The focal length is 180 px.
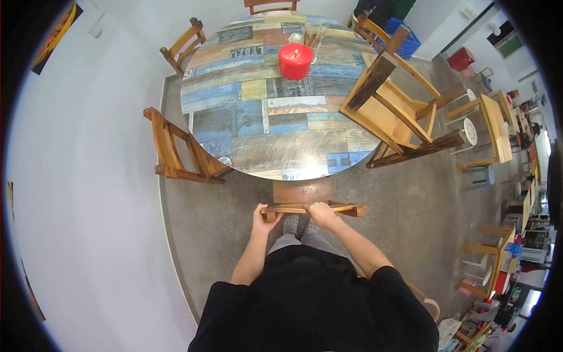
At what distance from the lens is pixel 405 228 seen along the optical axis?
4.641 ft

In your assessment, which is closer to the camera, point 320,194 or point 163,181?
point 320,194

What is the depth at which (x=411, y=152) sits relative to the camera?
708mm

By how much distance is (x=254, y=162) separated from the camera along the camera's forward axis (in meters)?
0.753

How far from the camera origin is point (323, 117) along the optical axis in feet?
2.532

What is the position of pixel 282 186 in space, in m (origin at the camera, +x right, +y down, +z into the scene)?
(-0.011, 0.010, 1.030)

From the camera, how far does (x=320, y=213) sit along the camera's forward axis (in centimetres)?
59.9

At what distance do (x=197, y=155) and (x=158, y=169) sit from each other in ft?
1.519

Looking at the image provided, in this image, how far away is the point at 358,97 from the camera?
0.635 meters

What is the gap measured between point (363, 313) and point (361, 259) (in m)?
0.152

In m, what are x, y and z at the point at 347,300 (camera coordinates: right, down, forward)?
(0.160, 0.296, 0.373)

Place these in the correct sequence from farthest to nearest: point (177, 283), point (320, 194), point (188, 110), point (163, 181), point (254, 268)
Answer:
point (163, 181), point (177, 283), point (320, 194), point (188, 110), point (254, 268)

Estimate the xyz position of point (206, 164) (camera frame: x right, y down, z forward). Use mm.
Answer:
(-495, -125, 1062)

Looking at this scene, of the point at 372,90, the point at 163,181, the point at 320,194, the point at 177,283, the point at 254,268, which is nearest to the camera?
the point at 254,268

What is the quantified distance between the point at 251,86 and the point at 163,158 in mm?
525

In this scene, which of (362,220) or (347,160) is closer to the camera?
(347,160)

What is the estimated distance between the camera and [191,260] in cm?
145.3

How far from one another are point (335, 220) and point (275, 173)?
31.8 centimetres

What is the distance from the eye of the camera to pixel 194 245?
143.1cm

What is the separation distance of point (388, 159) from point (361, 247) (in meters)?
0.717

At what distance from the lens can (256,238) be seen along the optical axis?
573 mm

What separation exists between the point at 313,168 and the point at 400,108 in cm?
45.2

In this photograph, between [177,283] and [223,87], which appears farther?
[177,283]
